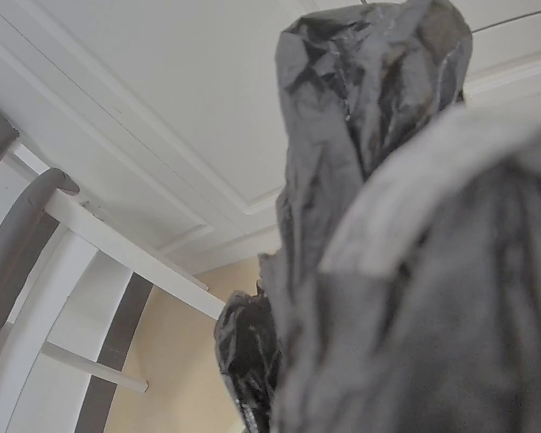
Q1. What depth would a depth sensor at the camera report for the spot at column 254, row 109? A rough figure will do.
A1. 393mm

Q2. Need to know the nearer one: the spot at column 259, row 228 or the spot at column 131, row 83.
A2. The spot at column 131, row 83

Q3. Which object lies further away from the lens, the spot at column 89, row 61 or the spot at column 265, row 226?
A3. The spot at column 265, row 226

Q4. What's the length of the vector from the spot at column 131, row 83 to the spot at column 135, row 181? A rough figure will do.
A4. 217mm

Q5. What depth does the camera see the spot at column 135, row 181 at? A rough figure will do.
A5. 545mm

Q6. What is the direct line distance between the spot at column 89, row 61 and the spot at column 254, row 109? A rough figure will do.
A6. 266mm

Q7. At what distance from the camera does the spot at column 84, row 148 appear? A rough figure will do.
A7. 494mm

